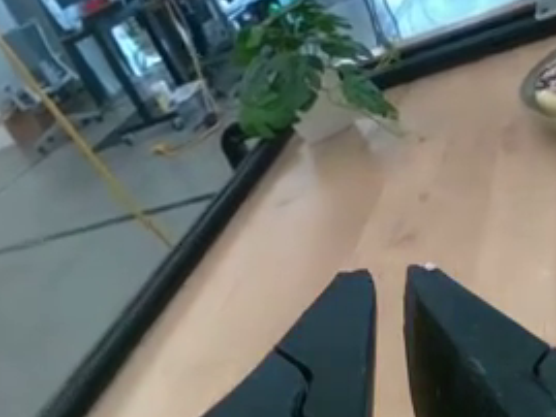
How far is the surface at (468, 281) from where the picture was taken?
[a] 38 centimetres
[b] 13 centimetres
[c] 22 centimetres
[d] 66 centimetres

a

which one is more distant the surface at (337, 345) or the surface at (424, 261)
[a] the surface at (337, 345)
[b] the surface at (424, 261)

b

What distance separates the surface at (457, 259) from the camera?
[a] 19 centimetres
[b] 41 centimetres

b

